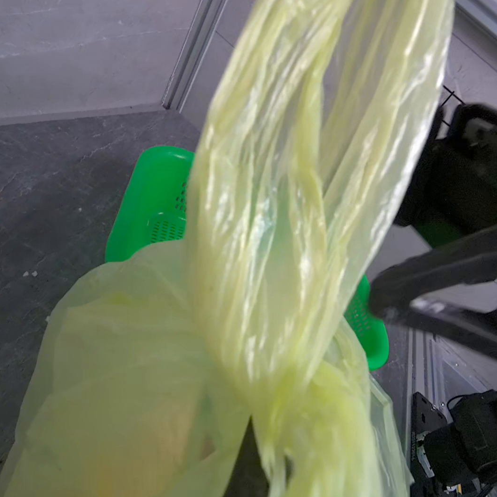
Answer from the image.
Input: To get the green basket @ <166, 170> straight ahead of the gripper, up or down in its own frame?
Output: It's down.
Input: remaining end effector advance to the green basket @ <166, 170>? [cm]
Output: Around 37.8 cm forward.
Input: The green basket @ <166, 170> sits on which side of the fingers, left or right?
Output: I'd say left.
